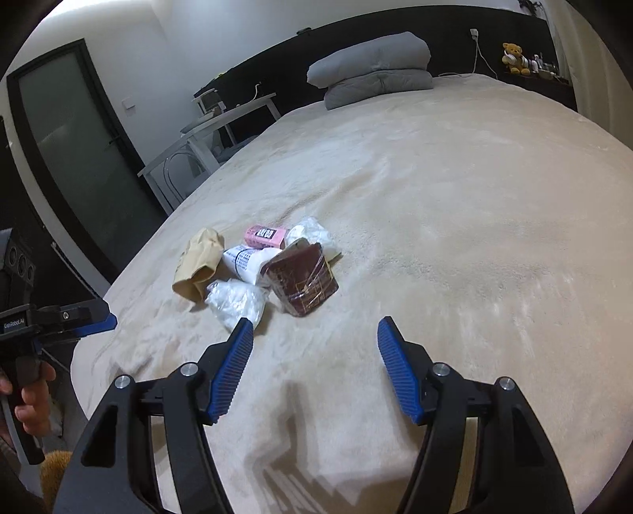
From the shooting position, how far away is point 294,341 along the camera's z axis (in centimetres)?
19.3

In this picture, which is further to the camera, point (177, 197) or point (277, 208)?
point (177, 197)

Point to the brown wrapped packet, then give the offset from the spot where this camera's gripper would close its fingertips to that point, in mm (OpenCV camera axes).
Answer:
[302,279], offset (-10, -22, 78)

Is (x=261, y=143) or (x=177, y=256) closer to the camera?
(x=177, y=256)

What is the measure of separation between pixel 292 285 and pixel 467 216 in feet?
0.613

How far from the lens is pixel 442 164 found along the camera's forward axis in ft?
0.966

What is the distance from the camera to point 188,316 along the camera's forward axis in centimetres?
27.5

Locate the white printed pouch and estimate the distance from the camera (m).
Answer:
[245,261], 0.257 m

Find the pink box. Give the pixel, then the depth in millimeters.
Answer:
(265,236), 282 millimeters

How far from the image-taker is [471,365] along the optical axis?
12.2 cm

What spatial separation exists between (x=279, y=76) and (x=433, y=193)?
1.786 metres

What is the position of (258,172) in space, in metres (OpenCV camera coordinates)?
(-0.146, -0.239, 0.606)

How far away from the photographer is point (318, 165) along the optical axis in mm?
459

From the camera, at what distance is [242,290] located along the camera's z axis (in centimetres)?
21.7

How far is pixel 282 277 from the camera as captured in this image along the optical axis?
0.204 meters

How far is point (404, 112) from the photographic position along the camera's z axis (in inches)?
22.79

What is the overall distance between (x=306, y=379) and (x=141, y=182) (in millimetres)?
1672

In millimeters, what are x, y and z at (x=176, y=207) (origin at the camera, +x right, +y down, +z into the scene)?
(-882, -356, 1358)

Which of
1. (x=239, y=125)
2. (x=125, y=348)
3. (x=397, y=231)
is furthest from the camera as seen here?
(x=239, y=125)

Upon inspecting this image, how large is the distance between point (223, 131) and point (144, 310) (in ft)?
6.529
